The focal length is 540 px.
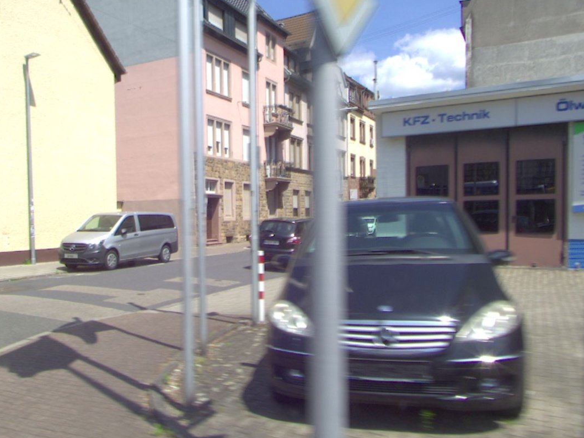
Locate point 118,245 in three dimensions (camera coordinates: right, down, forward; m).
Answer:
(-5.75, 0.84, 17.21)

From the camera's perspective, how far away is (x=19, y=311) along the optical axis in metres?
9.07

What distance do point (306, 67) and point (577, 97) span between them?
40.3 ft

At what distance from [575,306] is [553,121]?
5.52 metres

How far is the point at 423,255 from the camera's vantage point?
4.33m

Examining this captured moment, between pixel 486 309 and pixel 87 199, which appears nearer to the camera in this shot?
pixel 486 309

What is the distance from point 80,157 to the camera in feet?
67.8

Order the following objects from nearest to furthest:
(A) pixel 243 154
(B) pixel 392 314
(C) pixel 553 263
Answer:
(B) pixel 392 314 → (C) pixel 553 263 → (A) pixel 243 154

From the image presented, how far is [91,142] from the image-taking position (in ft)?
69.8

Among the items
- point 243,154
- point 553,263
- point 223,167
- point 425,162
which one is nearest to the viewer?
point 553,263

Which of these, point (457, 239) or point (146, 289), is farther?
point (146, 289)

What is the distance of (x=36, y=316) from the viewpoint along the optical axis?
862 cm

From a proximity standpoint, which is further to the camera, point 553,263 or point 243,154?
point 243,154

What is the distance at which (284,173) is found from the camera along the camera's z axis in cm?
3901

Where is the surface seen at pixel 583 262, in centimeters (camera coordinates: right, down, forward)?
(633, 96, 1324)

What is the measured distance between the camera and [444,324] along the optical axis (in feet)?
11.9

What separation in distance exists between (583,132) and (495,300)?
1067cm

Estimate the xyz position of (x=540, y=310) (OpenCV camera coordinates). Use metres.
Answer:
(3.51, 1.29, 8.48)

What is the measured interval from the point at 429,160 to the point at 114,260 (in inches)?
389

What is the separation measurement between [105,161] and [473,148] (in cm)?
1456

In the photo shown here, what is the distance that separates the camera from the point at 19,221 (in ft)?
58.2

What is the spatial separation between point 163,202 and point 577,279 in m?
22.2

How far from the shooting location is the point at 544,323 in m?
7.42
